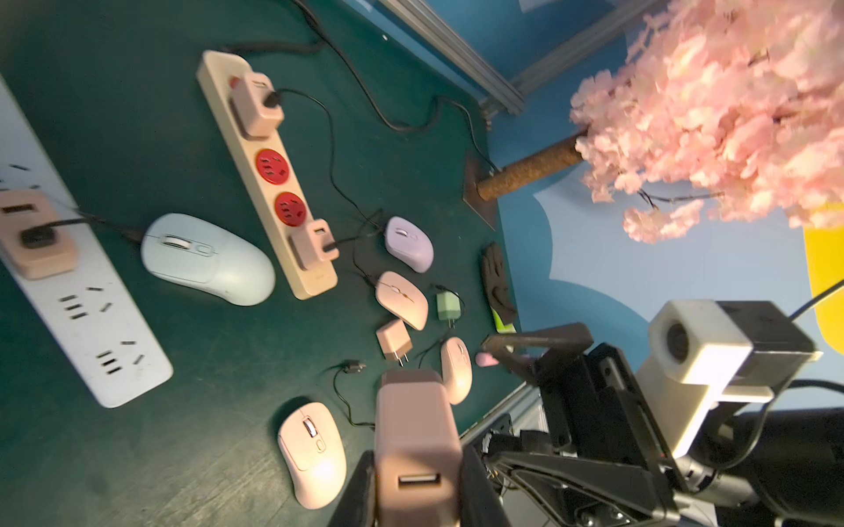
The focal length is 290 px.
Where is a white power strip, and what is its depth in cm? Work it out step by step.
Position in the image: (221, 66)
Edge pixels: (243, 180), (289, 161)
Size in pixels = sqrt((289 - 243)^2 + (180 - 161)^2) = 50 px
True size ≈ 5.1 cm
Depth = focal length * true size / size in pixels = 290 * 5.1 / 50 = 29.6 cm
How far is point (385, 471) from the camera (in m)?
0.072
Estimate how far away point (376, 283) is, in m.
0.432
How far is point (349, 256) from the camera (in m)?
0.409
